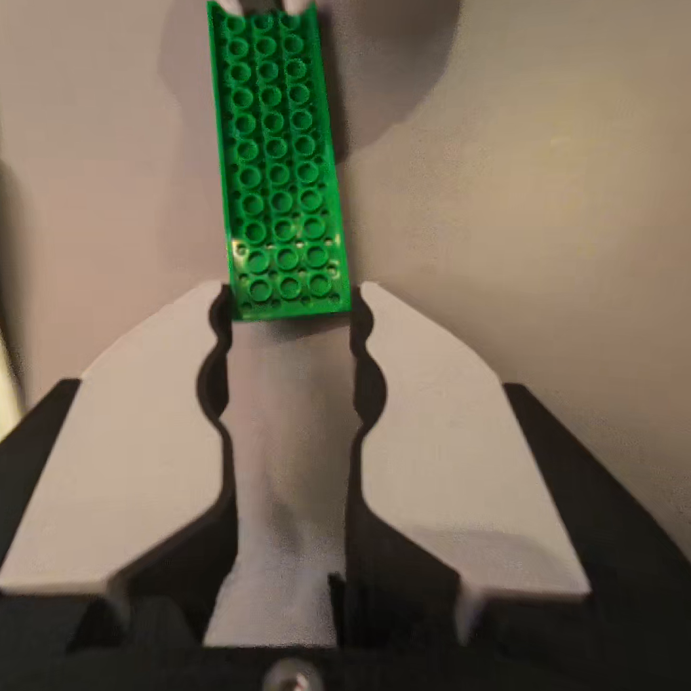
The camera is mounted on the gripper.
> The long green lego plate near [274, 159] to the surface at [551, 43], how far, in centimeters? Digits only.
7.9
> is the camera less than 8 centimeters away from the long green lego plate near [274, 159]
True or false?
False.
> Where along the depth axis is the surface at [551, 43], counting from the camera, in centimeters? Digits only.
14.3
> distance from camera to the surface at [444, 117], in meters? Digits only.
0.147
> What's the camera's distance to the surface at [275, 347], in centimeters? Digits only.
15.2
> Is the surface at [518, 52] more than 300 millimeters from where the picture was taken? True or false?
False.
